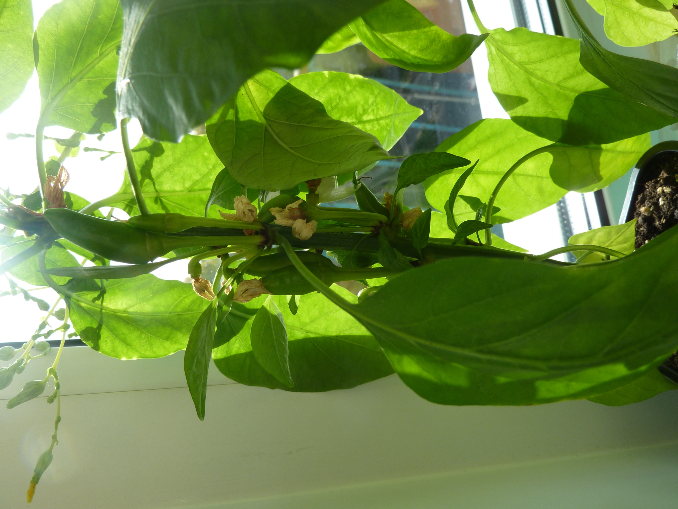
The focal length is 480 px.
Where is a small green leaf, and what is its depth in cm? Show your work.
Pixel: (285, 137)
Edges: (209, 122), (392, 157)
Size in pixels = sqrt((392 - 209)^2 + (157 - 122)^2) = 186 px
True size ≈ 6.1 cm
Depth = focal length * true size / size in pixels = 480 * 6.1 / 186 = 15.7 cm
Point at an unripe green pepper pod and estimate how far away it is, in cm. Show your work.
Pixel: (185, 223)
Edges: (128, 222), (262, 224)
Size in pixels = sqrt((262 - 128)^2 + (224 - 222)^2) = 134 px
True size ≈ 4.0 cm
Depth = focal length * true size / size in pixels = 480 * 4.0 / 134 = 14.3 cm
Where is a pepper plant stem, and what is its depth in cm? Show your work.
Pixel: (132, 169)
Edges: (121, 120), (143, 214)
Size in pixels = sqrt((143 - 121)^2 + (214 - 120)^2) = 97 px
True size ≈ 3.1 cm
Depth = focal length * true size / size in pixels = 480 * 3.1 / 97 = 15.3 cm
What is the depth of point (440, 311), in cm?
11.3
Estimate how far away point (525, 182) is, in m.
0.23
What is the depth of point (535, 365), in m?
0.10
